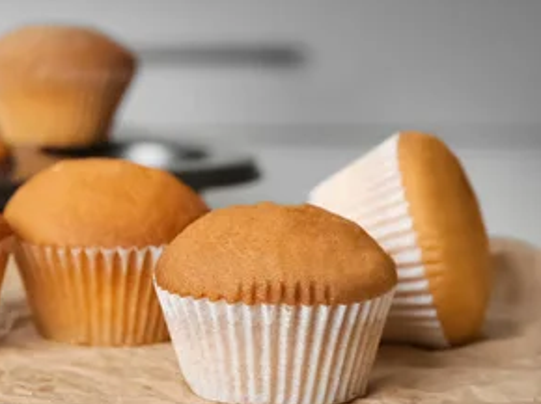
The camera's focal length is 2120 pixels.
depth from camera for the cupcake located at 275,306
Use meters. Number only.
0.619

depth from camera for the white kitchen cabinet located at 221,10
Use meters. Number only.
1.887

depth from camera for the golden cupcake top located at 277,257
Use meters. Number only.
0.621

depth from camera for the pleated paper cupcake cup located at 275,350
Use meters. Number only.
0.619

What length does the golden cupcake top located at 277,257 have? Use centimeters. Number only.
6.8

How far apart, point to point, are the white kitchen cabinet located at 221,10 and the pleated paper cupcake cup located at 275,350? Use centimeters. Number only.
128.3

